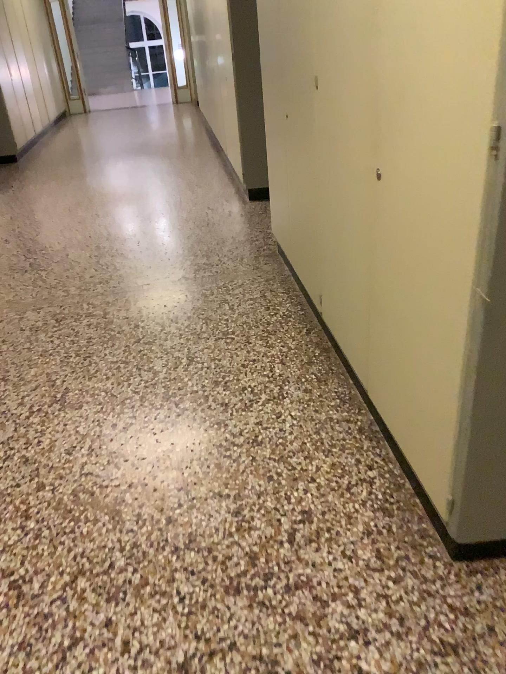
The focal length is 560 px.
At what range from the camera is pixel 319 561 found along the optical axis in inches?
63.7

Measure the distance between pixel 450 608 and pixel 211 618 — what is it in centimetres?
63

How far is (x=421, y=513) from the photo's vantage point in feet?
5.66

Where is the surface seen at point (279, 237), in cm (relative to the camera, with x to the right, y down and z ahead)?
(15, -52, 315)

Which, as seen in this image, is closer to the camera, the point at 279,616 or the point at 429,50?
the point at 429,50

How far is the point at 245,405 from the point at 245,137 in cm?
211

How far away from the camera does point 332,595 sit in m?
1.52

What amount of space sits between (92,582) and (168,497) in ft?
1.20

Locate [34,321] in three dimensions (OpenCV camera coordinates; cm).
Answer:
(-125, -5, 323)

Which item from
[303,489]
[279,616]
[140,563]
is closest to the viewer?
[279,616]

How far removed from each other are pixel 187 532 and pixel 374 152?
1284 mm

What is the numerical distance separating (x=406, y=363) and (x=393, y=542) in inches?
20.9

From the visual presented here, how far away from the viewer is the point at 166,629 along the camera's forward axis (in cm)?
148

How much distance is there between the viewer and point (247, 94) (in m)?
3.51

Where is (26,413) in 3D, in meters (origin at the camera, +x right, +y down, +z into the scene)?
(-0.97, 0.36, 2.41)

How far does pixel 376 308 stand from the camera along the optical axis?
5.95 ft

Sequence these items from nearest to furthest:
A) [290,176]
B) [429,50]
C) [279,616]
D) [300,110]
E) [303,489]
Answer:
1. [429,50]
2. [279,616]
3. [303,489]
4. [300,110]
5. [290,176]

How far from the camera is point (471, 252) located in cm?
115

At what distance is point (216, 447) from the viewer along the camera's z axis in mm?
2102

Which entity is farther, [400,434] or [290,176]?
[290,176]

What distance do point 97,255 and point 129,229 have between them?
54 cm

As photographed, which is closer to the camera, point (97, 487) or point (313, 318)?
point (97, 487)

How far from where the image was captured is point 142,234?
4395 millimetres
